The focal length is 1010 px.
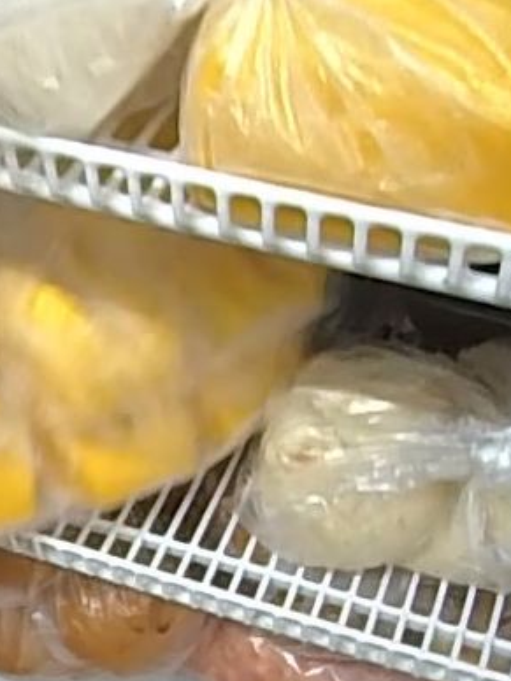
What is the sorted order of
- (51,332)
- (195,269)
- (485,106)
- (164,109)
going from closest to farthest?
(485,106) → (164,109) → (51,332) → (195,269)

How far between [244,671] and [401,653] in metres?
0.183

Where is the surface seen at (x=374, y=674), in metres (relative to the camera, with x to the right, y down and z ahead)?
(0.065, 0.181, 0.529)

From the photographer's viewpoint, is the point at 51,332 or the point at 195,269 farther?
the point at 195,269

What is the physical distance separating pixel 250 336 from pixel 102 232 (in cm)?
6.8

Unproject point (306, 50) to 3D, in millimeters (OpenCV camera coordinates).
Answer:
(11, -64, 239)

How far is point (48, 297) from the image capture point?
0.371 meters

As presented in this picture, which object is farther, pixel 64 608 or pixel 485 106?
pixel 64 608

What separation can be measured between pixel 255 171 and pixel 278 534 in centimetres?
19.3

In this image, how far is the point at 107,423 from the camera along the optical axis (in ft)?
1.282

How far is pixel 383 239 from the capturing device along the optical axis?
0.253 m

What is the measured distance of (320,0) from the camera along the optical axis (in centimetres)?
24.0

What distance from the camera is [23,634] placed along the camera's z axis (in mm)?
499

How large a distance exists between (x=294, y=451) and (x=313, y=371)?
42mm

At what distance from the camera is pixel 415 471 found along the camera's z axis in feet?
1.192

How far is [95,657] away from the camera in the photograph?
495 mm

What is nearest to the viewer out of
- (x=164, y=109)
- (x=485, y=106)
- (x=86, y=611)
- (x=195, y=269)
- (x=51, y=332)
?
(x=485, y=106)

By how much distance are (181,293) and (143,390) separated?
0.131 feet

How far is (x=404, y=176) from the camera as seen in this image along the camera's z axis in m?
0.231

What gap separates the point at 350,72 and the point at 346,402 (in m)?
0.180

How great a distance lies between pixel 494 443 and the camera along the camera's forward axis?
33.4cm

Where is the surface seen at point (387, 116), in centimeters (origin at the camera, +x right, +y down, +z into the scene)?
(2.8, -4.7, 22.8)
